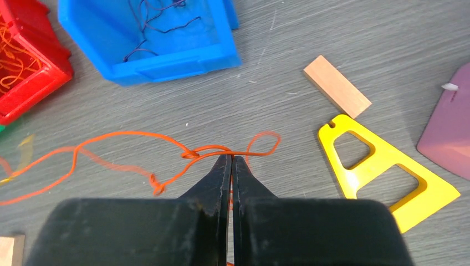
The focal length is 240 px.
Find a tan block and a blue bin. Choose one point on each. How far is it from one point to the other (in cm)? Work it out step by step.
Tan block: pixel (336, 87), depth ≈ 25.3 cm
Blue bin: pixel (177, 63), depth ≈ 25.1 cm
Difference across the image ≈ 17.0 cm
Depth difference = 25.3 - 25.1 = 0.2 cm
Distance = √(difference across the image² + depth difference²) = √(17.0² + 0.2²) = 17.0 cm
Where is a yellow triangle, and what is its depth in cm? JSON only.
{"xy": [387, 183], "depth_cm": 24.3}
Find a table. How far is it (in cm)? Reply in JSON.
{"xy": [288, 33], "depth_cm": 28.5}
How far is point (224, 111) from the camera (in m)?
0.290
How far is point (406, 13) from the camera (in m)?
0.260
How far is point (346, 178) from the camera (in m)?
0.238
